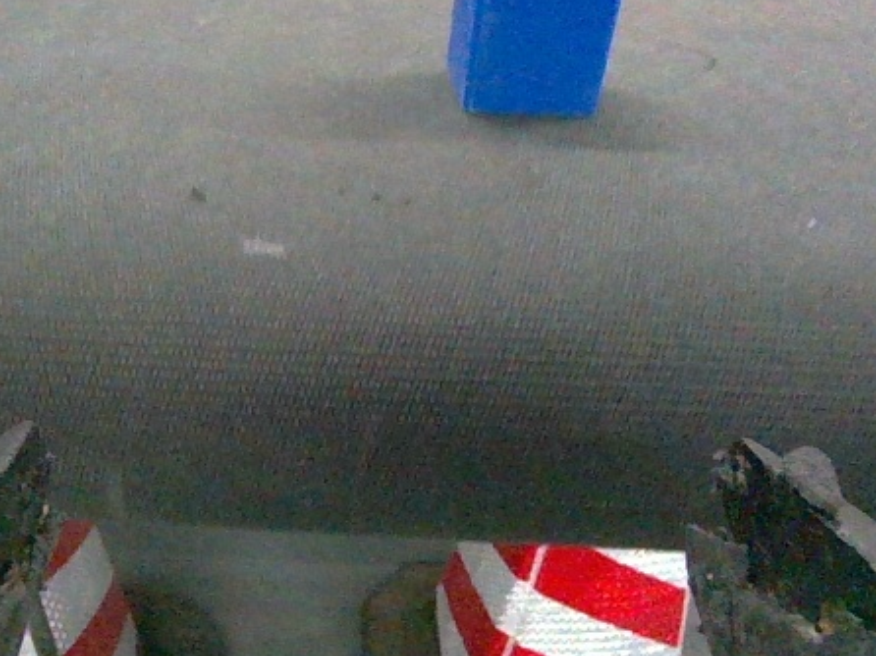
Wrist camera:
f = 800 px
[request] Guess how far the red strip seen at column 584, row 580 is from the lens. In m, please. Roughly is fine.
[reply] 0.66 meters.
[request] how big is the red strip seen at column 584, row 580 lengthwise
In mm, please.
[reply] 127 millimeters.
